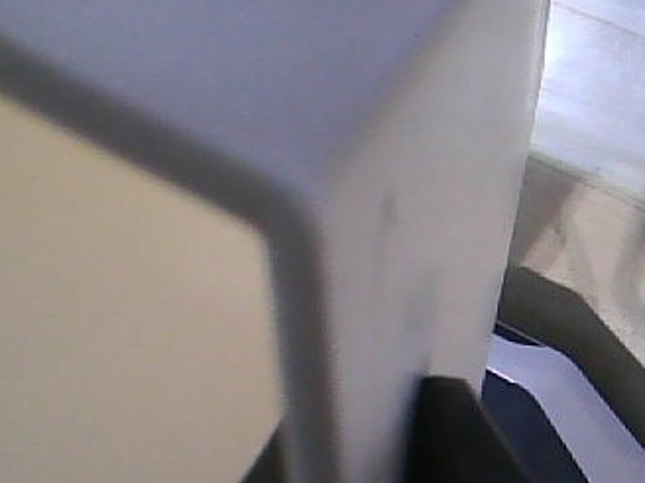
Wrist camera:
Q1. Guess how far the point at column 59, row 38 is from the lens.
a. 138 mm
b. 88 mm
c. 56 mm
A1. b. 88 mm

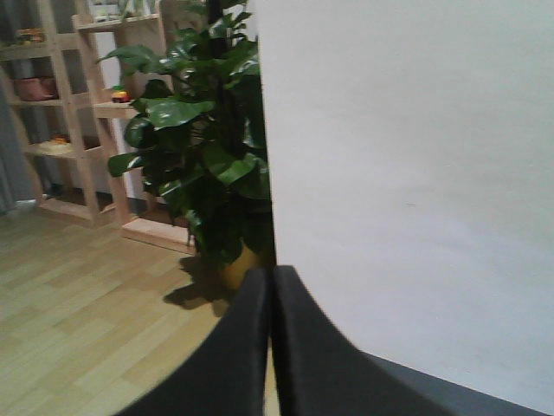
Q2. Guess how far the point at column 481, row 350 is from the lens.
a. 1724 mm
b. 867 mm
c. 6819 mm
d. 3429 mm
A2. b. 867 mm

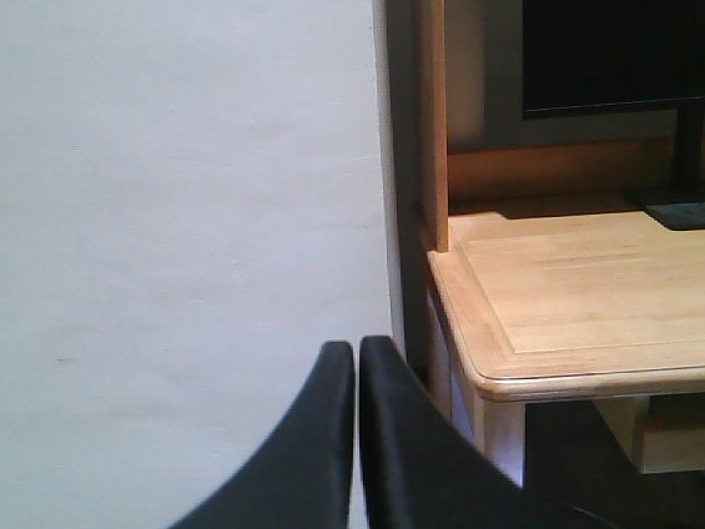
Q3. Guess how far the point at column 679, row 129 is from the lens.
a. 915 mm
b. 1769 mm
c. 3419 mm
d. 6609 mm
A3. a. 915 mm

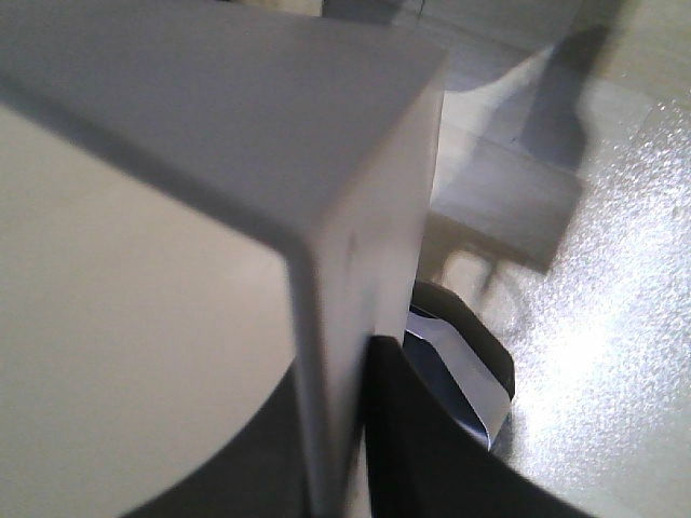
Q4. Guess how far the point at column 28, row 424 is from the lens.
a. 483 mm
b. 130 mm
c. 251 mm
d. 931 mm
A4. c. 251 mm

